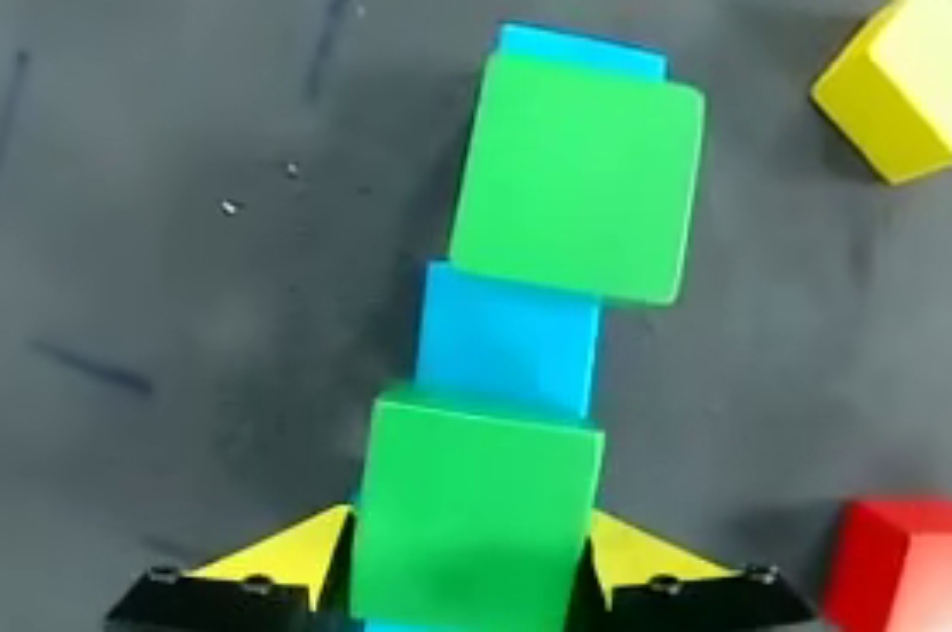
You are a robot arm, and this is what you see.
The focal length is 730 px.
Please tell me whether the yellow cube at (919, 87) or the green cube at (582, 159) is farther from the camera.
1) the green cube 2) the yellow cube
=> 2
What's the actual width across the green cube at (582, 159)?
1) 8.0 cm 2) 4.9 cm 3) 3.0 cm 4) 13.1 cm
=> 3
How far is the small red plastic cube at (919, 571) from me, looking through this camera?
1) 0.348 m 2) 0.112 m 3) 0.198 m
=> 2
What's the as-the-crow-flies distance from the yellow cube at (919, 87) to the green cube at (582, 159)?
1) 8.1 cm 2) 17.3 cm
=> 1
